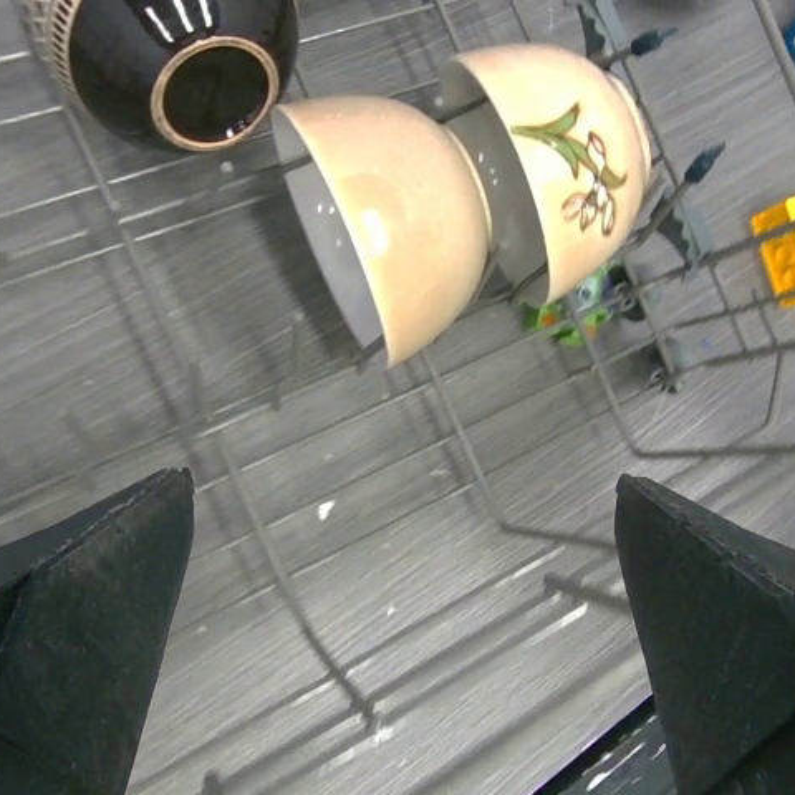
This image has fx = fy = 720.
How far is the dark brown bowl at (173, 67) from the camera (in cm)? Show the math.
Actual span ≈ 9.0 cm
Edges: (55, 76), (289, 76)
Apparent span = 289 - 55 = 234 px
Distance from the camera = focal length × actual span / apparent span = 720 × 9.0 / 234 = 27.7 cm
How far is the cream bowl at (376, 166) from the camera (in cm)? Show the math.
Actual span ≈ 9.4 cm
Edges: (349, 96), (439, 333)
Apparent span = √((439 - 349)² + (333 - 96)²) = 254 px
Distance from the camera = focal length × actual span / apparent span = 720 × 9.4 / 254 = 26.6 cm
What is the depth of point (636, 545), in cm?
13.4
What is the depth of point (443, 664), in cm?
38.0
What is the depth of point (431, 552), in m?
0.384
